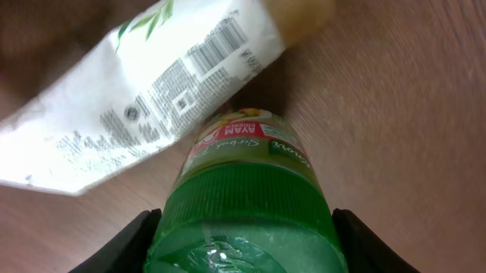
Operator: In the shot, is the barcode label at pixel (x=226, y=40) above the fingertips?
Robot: yes
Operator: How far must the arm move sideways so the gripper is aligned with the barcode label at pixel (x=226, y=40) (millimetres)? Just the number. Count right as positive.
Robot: -6
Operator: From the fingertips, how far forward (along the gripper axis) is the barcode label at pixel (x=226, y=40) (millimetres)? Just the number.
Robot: 43
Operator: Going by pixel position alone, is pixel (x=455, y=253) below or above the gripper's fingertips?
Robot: below
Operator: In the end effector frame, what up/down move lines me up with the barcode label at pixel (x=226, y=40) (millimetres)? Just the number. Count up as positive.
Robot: 64
